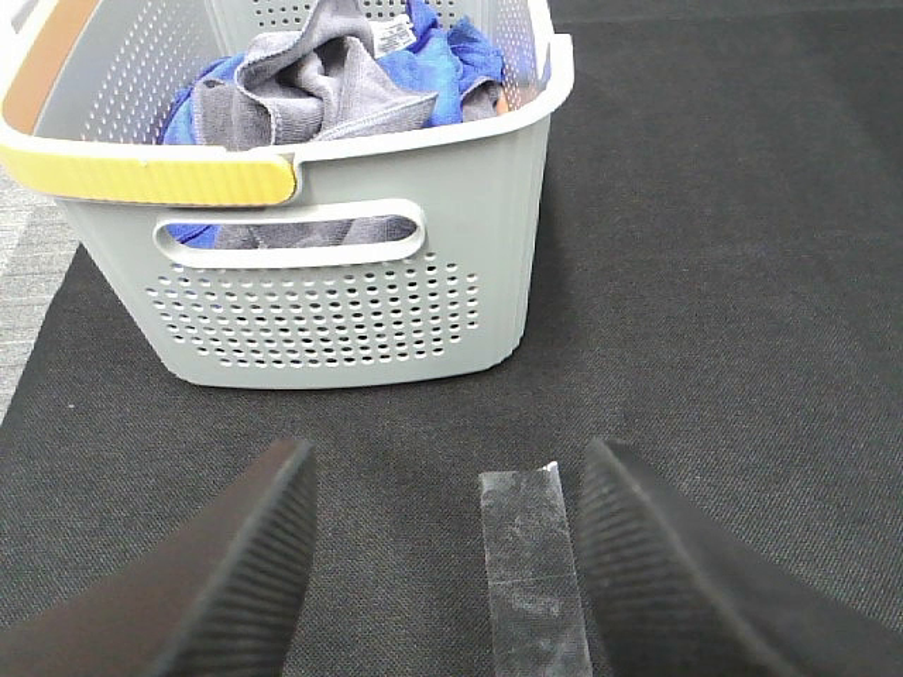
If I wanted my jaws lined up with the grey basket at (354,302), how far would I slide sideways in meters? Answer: left by 0.045
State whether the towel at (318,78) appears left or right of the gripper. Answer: left
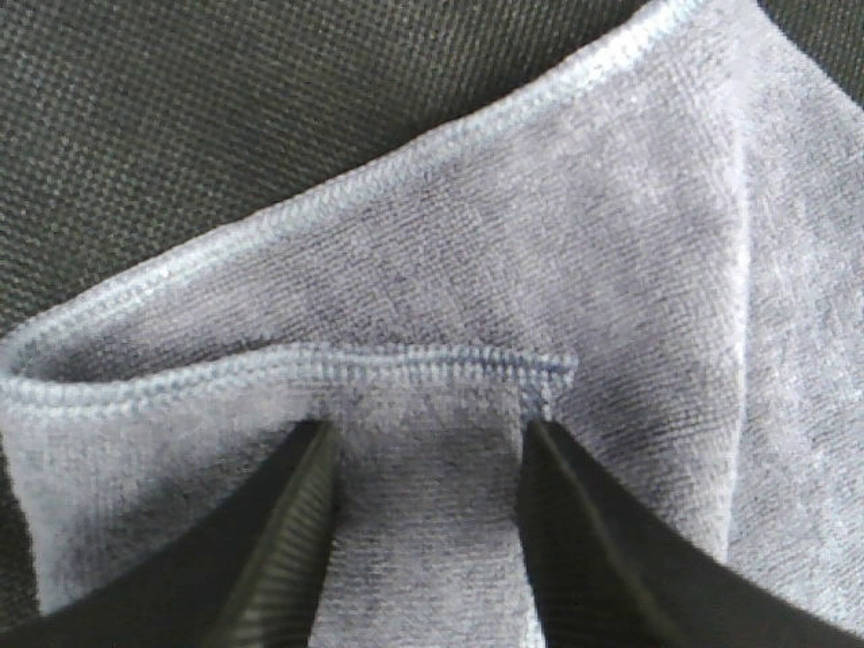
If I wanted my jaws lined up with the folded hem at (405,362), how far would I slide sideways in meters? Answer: left by 0.004
